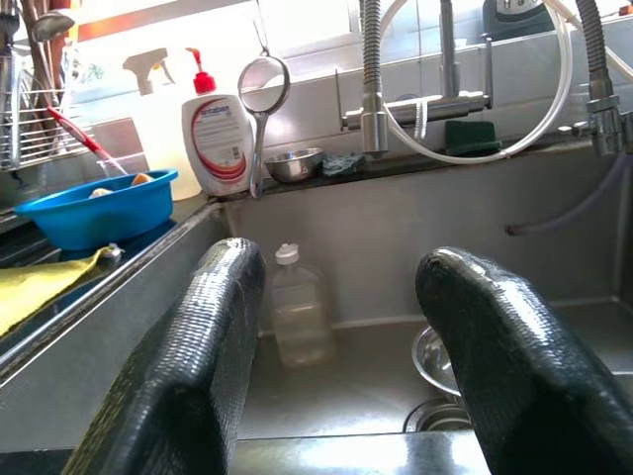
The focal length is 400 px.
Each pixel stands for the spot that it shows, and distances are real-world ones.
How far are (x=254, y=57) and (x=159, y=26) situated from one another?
0.486ft

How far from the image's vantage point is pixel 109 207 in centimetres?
38.7

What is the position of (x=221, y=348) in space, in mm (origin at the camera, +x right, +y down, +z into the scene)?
(-16, 17, 61)

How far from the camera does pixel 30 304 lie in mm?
286

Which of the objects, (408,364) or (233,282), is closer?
(233,282)

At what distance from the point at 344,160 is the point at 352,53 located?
19.2 centimetres

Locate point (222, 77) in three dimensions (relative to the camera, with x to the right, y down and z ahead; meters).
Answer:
(-0.142, -0.222, 0.532)

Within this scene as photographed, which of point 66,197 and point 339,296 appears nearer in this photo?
point 66,197

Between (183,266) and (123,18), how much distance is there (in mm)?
384

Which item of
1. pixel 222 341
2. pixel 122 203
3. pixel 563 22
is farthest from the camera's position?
pixel 563 22

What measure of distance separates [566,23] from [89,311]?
1.920 feet

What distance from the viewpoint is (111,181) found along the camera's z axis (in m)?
0.51

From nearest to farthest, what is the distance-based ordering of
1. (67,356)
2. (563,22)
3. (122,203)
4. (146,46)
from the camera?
1. (67,356)
2. (122,203)
3. (563,22)
4. (146,46)

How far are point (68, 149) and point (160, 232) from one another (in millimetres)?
242

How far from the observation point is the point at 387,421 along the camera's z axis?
42.4cm

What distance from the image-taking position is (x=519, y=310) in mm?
65

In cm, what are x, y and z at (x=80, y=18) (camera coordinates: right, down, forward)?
(-34.8, -31.3, 54.3)

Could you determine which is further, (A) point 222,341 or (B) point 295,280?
(B) point 295,280

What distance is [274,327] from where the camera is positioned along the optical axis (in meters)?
0.53

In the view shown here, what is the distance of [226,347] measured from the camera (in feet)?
0.21

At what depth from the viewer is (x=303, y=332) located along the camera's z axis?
52.4cm

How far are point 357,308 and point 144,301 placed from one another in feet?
1.04

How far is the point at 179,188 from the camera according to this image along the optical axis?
22.10 inches
